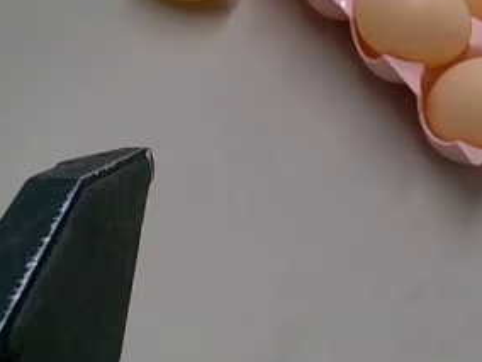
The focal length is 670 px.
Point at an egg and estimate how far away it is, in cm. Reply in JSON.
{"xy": [411, 16], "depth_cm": 26.1}
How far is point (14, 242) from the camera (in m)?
0.065
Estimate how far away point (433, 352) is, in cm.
21.6
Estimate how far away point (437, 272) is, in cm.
23.7
